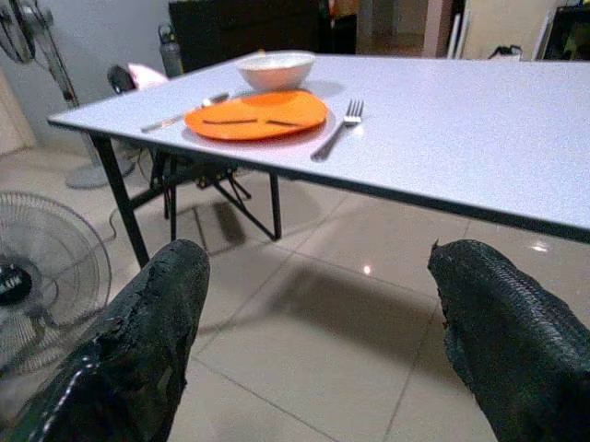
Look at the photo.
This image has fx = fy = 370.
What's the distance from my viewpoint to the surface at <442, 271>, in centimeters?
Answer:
9.2 centimeters.
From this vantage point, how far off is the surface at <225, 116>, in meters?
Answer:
0.559 meters.
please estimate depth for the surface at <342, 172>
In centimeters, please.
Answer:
40.6 centimeters.
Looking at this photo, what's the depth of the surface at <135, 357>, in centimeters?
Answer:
6.0 centimeters.
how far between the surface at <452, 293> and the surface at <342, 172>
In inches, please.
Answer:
12.8 inches.
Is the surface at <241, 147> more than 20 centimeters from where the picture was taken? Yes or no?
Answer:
Yes.
